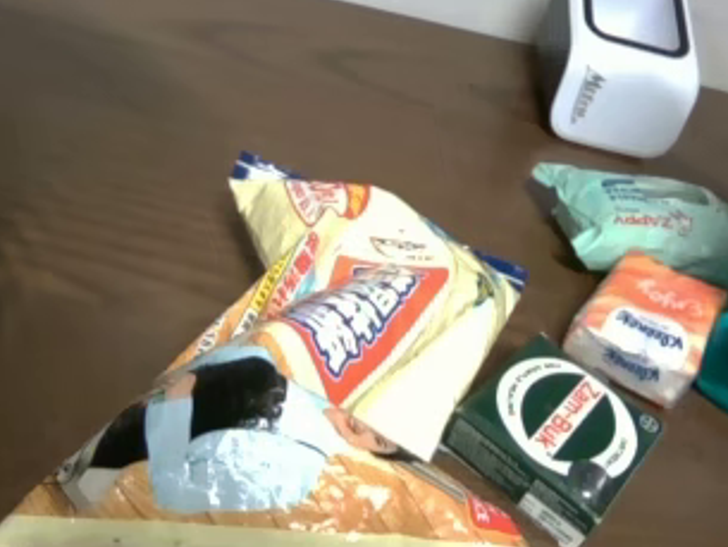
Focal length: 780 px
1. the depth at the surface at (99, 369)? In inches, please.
11.1
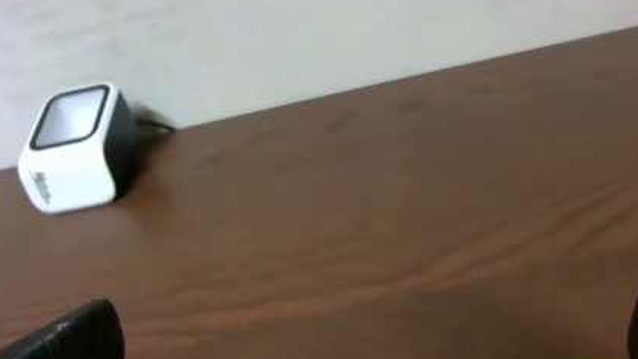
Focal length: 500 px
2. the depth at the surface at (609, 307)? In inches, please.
10.3
